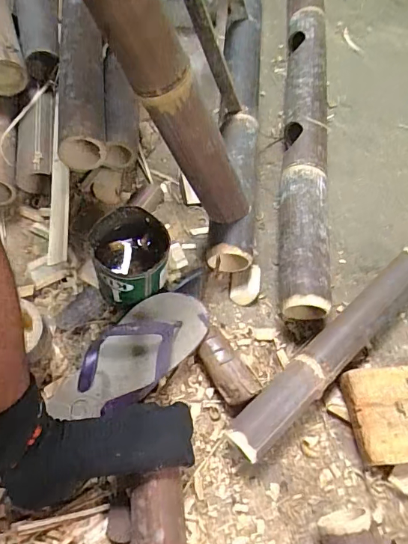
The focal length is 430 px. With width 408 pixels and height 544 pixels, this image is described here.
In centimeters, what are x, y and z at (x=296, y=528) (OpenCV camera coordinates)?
(11.1, 30.9, 52.1)

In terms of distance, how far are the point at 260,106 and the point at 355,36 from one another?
26.9cm

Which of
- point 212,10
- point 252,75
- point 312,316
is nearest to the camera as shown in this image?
point 312,316

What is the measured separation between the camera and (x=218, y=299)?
638mm

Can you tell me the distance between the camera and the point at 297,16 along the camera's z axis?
2.613ft

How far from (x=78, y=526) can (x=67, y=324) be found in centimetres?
25.4

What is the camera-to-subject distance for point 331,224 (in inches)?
27.01

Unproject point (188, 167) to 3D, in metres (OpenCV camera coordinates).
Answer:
(-0.019, -0.126, 0.516)

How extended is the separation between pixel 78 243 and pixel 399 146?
57.6 cm

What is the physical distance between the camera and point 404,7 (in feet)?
3.297

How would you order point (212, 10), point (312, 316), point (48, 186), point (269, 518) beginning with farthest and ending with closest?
point (212, 10), point (48, 186), point (312, 316), point (269, 518)

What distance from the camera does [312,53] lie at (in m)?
0.751

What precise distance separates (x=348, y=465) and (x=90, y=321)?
0.392m

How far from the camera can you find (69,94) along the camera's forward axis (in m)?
0.617

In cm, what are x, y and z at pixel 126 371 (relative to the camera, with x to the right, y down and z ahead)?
(-10.4, 13.3, 57.4)

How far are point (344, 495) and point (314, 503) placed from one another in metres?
0.039

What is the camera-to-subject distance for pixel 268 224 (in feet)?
2.282

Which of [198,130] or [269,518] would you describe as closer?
[198,130]

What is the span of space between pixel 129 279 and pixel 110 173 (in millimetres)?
252

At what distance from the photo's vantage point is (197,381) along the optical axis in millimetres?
590

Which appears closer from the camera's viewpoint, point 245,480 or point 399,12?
point 245,480

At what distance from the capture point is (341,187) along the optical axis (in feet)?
2.374

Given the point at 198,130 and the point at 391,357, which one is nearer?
the point at 198,130
